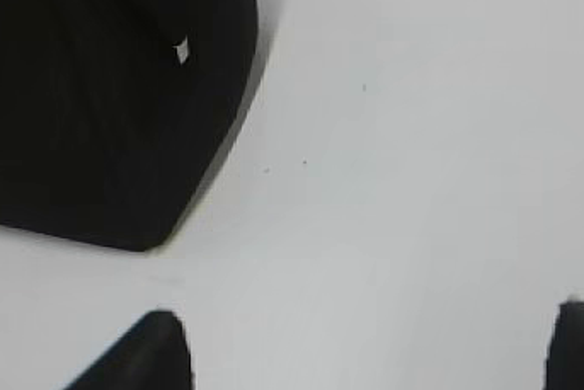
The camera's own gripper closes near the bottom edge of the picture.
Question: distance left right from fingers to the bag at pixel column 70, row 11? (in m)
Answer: Probably 0.110 m left.

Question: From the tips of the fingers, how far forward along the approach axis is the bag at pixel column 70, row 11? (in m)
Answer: Roughly 0.222 m ahead of the tips.

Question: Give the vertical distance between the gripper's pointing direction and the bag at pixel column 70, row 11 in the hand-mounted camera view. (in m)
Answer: You need 0.007 m up.

